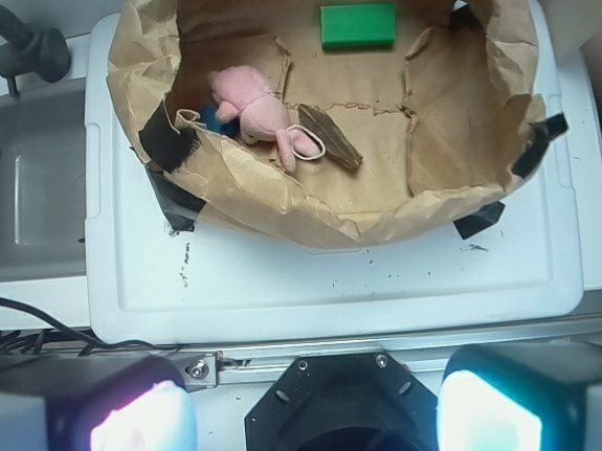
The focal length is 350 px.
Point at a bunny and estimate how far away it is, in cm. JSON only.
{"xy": [259, 110], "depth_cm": 25.2}
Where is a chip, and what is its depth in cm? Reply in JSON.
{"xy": [332, 137], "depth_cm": 27.3}
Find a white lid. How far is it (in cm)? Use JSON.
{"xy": [330, 284], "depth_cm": 28.1}
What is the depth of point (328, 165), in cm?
28.8
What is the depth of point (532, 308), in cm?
27.4
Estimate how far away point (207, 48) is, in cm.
29.2
